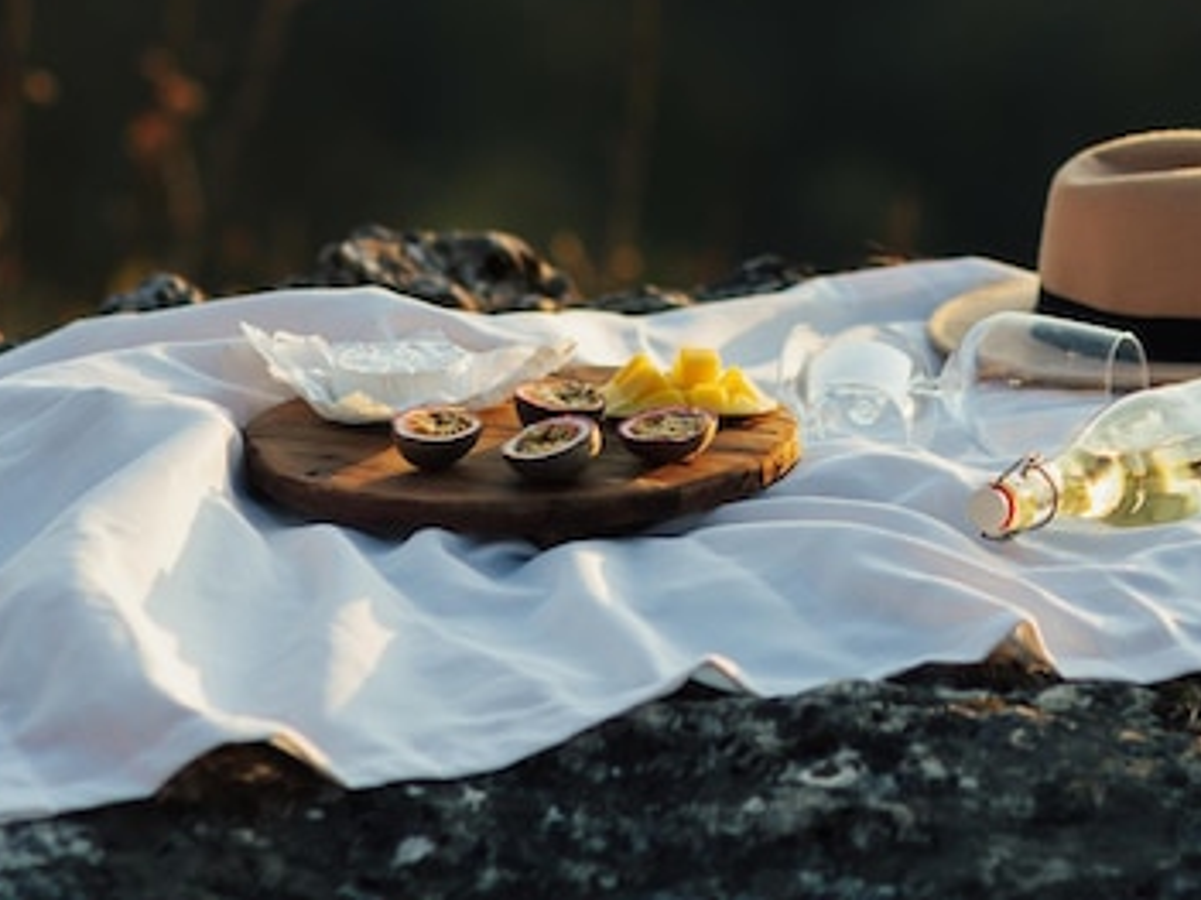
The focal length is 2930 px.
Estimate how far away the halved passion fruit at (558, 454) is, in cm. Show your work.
Opposite edges: (504, 462), (602, 433)
Physical span ≈ 11.1 cm
Span in pixels = √((602 - 504)² + (462 - 433)²) = 102 px
Depth = focal length × physical span / span in pixels = 2930 × 11.1 / 102 = 318.9 cm
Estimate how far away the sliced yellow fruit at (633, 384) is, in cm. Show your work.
Opposite edges: (602, 389), (670, 389)
Physical span ≈ 7.9 cm
Span in pixels = 670 - 602 = 68 px
Depth = focal length × physical span / span in pixels = 2930 × 7.9 / 68 = 340.4 cm
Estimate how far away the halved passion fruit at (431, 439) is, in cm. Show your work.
Opposite edges: (391, 429), (483, 429)
Physical span ≈ 10.2 cm
Span in pixels = 483 - 391 = 92 px
Depth = focal length × physical span / span in pixels = 2930 × 10.2 / 92 = 324.8 cm
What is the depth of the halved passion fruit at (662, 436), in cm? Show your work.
Opposite edges: (619, 438), (718, 422)
Physical span ≈ 11.0 cm
Span in pixels = √((718 - 619)² + (438 - 422)²) = 100 px
Depth = focal length × physical span / span in pixels = 2930 × 11.0 / 100 = 322.3 cm
